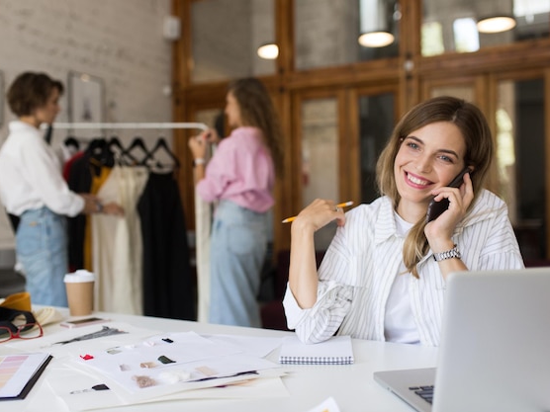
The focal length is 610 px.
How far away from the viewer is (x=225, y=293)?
3313mm

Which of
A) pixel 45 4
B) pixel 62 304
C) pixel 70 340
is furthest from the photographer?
pixel 45 4

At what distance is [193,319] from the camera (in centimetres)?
380

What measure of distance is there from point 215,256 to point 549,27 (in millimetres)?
3005

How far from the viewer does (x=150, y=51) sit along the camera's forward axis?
5.56 m

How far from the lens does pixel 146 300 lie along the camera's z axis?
3637mm

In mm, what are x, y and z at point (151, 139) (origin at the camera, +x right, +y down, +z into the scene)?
(-1106, -595, 5457)

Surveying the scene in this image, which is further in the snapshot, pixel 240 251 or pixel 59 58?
pixel 59 58

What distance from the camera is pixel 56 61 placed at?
4527 millimetres

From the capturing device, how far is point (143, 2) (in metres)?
5.45

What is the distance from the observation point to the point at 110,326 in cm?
167

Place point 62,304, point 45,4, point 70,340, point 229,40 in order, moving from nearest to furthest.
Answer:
point 70,340 < point 62,304 < point 45,4 < point 229,40

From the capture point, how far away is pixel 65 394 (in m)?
1.08

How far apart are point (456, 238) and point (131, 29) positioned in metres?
4.37

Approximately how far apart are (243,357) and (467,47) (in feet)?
13.2

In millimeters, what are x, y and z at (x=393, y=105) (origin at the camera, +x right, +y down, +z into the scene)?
(967, -826, 4973)

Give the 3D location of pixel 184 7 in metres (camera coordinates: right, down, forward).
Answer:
(-0.86, -1.89, 5.79)

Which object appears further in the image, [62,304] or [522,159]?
[522,159]

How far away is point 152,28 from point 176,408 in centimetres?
505

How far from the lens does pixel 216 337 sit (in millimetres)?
1490

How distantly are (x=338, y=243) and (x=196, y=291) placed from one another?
326 cm

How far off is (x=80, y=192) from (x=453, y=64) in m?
2.93

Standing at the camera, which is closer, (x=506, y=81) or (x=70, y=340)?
(x=70, y=340)
